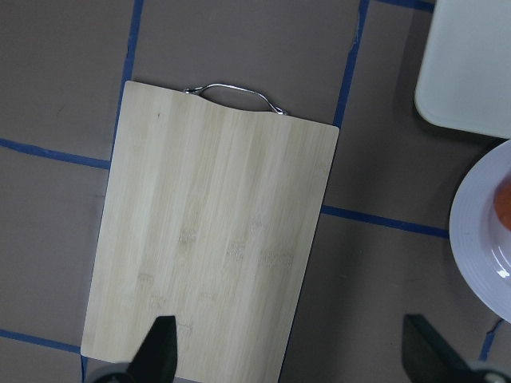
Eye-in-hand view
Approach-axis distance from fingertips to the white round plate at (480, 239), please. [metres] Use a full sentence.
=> Along the gripper's pointing direction, the white round plate lies ahead of the fingertips by 0.252 m.
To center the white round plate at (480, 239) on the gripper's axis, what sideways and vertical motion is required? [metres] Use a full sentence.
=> In the gripper frame, pointing the fingers straight at the white round plate at (480, 239) calls for a shift of 0.237 m to the right and 0.022 m down.
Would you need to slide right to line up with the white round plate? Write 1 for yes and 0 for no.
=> 1
